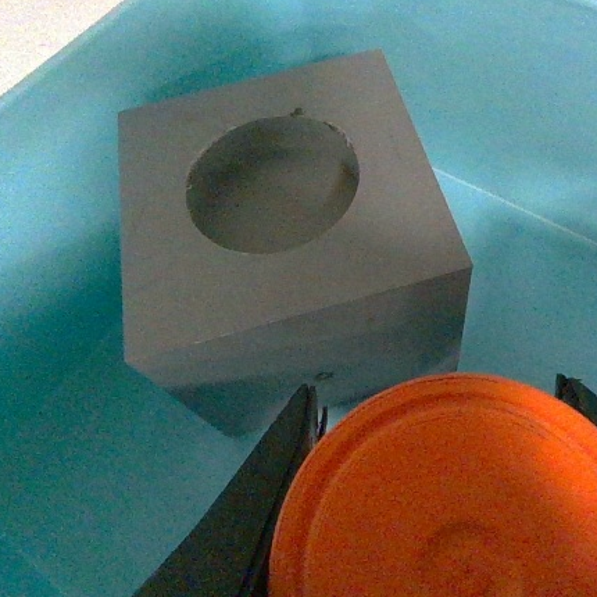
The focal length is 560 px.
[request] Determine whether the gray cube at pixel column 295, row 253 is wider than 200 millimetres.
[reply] no
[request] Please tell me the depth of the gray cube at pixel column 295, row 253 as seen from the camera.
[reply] 5.9 inches
